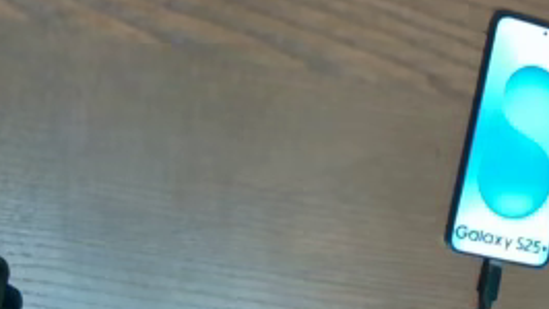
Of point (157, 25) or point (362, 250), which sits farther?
point (362, 250)

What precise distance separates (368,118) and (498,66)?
9.4 centimetres

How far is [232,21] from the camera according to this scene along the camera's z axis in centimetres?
39.4

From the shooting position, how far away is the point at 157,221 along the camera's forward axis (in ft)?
1.296

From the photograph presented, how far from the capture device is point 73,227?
0.385 m

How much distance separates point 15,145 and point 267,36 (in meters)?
0.154

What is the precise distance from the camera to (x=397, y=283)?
43.0 cm

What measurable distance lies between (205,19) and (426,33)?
0.141 meters

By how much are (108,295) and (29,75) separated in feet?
0.430

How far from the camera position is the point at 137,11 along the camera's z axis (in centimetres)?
38.2

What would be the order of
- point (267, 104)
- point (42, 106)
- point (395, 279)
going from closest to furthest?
point (42, 106), point (267, 104), point (395, 279)

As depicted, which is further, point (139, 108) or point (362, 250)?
point (362, 250)

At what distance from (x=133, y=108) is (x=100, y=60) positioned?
0.032m

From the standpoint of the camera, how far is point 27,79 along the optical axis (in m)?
0.373

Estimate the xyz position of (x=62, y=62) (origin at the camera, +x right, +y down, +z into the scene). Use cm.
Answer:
(-11.7, -5.2, 37.6)

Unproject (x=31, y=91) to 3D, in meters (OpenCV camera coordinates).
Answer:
(-0.133, -0.035, 0.374)

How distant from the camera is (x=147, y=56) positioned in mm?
386

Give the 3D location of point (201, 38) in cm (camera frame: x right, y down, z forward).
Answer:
(-4.3, -6.9, 39.1)

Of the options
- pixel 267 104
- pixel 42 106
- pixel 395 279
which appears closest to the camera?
pixel 42 106

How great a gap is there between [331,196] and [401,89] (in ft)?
0.265

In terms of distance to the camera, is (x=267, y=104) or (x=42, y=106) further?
(x=267, y=104)

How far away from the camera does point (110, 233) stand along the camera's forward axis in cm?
39.0

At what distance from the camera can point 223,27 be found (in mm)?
394
